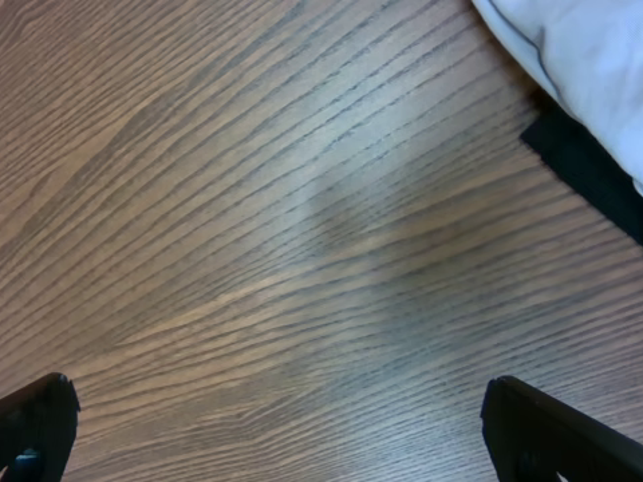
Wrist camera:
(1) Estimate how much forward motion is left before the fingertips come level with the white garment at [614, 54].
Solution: Moving straight along its axis, the tool tip reaches the level of the white garment at [614, 54] after 0.097 m.
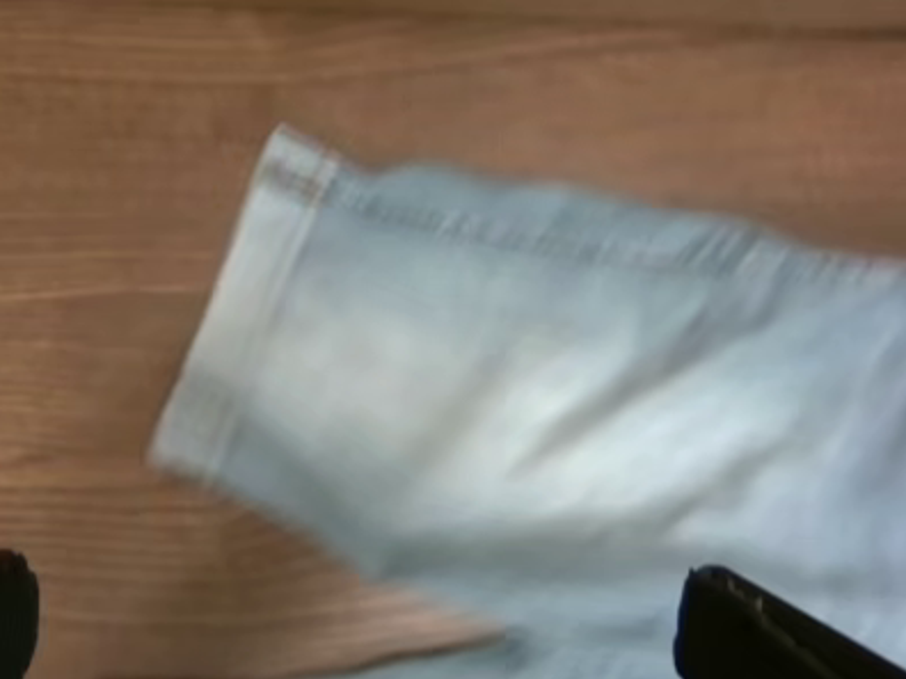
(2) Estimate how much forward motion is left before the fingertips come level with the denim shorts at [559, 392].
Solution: Moving straight along its axis, the tool tip reaches the level of the denim shorts at [559, 392] after 0.270 m.
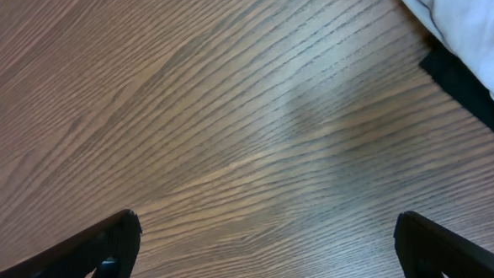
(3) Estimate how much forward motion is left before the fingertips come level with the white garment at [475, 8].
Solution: Moving straight along its axis, the tool tip reaches the level of the white garment at [475, 8] after 0.098 m.
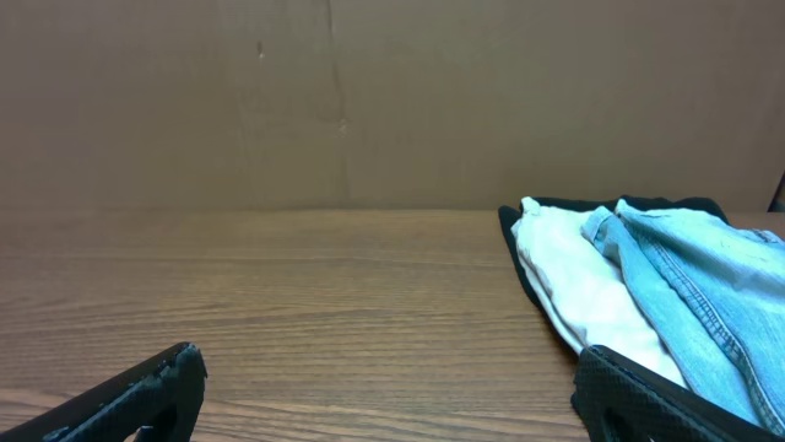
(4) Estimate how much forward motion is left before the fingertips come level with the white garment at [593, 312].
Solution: Moving straight along its axis, the tool tip reaches the level of the white garment at [593, 312] after 0.197 m.
